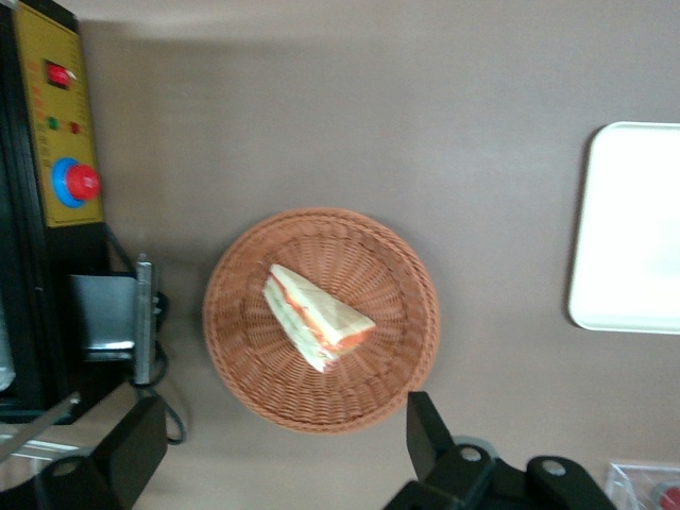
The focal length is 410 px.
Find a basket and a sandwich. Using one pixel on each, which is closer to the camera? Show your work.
Basket: at (404, 350), depth ≈ 54.5 cm
Sandwich: at (316, 318), depth ≈ 46.3 cm
Compare the depths: 46.3 < 54.5
Closer to the camera: sandwich
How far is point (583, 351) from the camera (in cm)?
55.9
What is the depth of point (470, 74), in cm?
50.4
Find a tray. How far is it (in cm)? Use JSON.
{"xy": [631, 234], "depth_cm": 52.9}
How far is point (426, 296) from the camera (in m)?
0.500
